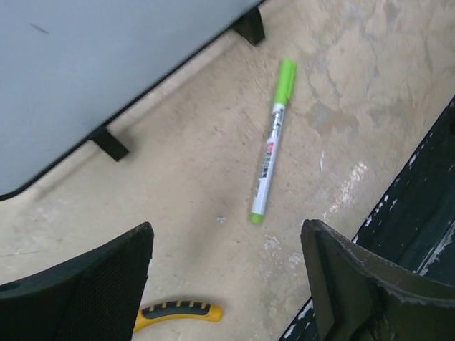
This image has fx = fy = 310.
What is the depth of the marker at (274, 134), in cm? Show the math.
True size ≈ 13.9 cm
Edge pixels: (256, 224), (290, 60)
Size in the image = sqrt((290 - 256)^2 + (224 - 60)^2) = 167 px
Distance from the camera = focal length * true size / size in the image = 310 * 13.9 / 167 = 25.8 cm
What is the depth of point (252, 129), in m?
0.262
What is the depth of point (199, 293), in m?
0.244
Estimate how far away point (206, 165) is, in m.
0.255
